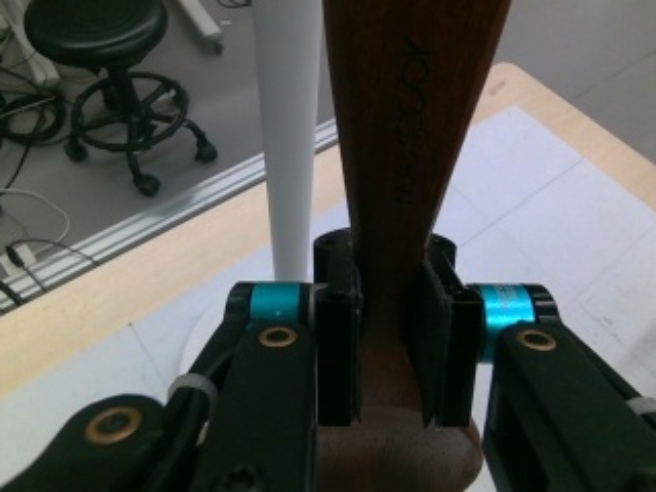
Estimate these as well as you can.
(1) Tell me how far into the scene the spot at (15, 191) sits, measured from the camera. Report lengths in centimeters. Just the number.
Solution: 130.2
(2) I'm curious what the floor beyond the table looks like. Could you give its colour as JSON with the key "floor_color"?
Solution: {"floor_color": "grey"}
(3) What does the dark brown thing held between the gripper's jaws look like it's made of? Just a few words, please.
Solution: Dark, polished wood
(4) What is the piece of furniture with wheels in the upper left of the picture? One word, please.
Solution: Stool
(5) Are the camera and the spot at (103, 341) more than 20cm apart? Write 1 for yes and 0 for no.
Solution: 1
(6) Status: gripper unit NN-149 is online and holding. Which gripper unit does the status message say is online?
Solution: The status message says gripper unit NN-149 is online.
(7) How far is the wooden handle at (411, 132) from me, looking through this camera? Report lengths in centimeters. Just the number.
Solution: 6.5
(8) The spot at (39, 359) — depth? Report lengths in centimeters. Just the number.
Solution: 43.3
